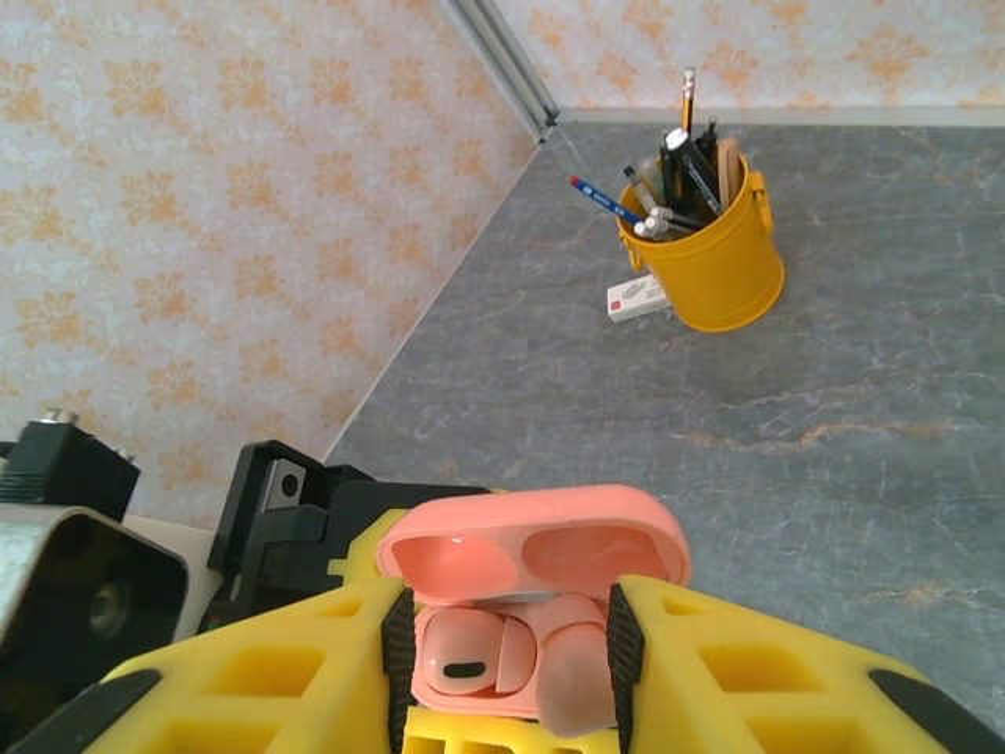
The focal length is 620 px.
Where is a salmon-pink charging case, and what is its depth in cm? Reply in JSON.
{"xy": [473, 550], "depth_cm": 11.5}
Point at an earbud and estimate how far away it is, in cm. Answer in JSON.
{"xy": [476, 651], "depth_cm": 11.6}
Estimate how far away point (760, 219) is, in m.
0.428
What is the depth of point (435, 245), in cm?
80.1
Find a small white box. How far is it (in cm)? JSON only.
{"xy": [639, 297], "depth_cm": 53.9}
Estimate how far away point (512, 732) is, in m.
0.120
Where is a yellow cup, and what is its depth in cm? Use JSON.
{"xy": [719, 275], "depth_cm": 44.2}
